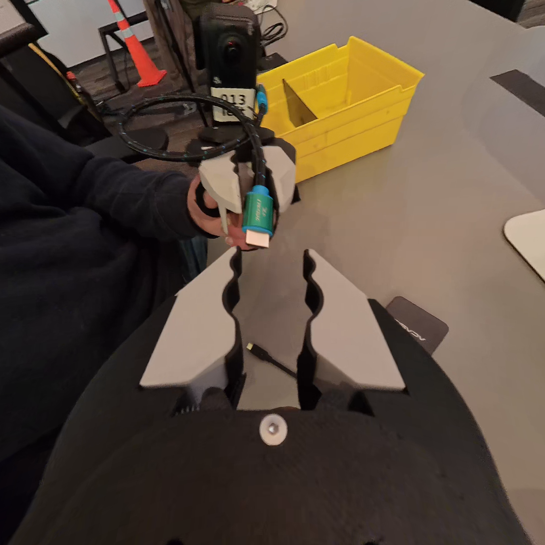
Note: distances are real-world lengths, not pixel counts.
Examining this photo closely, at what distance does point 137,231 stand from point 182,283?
105 mm

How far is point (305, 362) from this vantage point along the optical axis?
0.848 feet

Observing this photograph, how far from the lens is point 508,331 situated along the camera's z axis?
0.785 ft

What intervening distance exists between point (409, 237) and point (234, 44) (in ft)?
0.95

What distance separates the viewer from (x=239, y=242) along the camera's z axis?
0.843 ft

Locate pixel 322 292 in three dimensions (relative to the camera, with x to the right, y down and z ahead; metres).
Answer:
(0.021, 0.008, 0.096)

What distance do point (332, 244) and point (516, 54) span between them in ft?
1.92

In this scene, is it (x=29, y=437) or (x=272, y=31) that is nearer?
(x=29, y=437)

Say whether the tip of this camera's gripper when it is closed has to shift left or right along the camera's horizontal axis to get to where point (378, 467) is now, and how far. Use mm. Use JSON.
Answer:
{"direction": "right", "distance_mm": 20}

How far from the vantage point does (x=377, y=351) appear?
7.2 cm

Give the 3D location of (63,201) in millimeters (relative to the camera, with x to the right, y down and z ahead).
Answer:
(-304, -103, 333)

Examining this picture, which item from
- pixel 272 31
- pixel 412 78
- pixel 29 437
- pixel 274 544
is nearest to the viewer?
pixel 274 544

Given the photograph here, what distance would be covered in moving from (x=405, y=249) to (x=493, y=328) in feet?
0.41

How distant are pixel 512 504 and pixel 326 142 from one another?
441 millimetres

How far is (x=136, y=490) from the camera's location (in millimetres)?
41

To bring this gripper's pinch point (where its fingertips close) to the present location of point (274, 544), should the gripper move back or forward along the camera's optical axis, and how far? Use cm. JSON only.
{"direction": "back", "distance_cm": 11.6}

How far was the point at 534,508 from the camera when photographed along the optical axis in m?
0.18

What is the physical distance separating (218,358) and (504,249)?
14.66 inches

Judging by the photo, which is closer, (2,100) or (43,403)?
(43,403)

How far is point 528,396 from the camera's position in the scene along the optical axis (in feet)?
0.69

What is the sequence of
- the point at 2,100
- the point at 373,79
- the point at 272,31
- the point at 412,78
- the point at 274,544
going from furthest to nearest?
the point at 2,100 → the point at 272,31 → the point at 373,79 → the point at 412,78 → the point at 274,544

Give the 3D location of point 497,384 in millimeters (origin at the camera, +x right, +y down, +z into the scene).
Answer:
(217, 108, 220)

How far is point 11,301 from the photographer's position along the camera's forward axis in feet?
0.69

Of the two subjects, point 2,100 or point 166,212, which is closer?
point 166,212

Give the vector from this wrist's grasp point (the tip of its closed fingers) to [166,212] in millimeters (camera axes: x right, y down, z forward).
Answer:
(-143, -66, 155)

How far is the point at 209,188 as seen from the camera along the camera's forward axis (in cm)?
15.9

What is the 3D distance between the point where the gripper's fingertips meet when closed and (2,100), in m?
1.90
